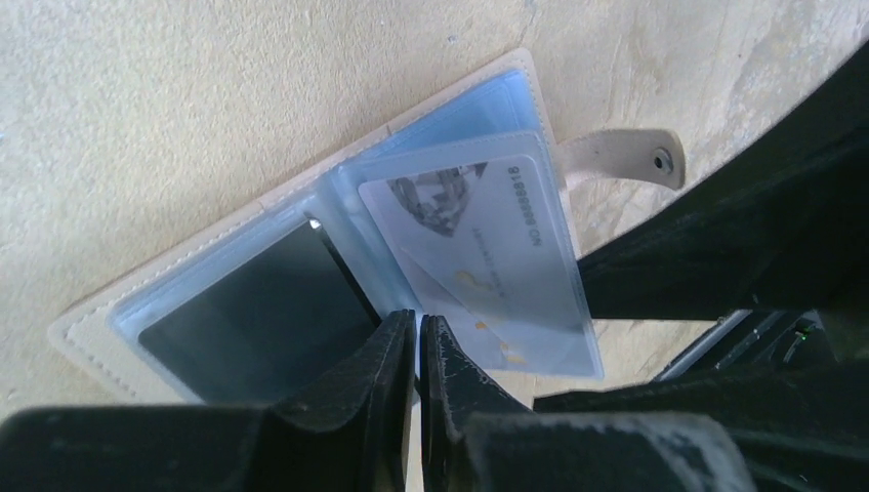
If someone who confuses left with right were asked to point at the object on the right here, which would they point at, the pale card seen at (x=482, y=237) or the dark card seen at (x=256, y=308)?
the dark card
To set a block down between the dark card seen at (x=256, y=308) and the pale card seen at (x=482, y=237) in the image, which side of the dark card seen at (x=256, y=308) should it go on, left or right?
right
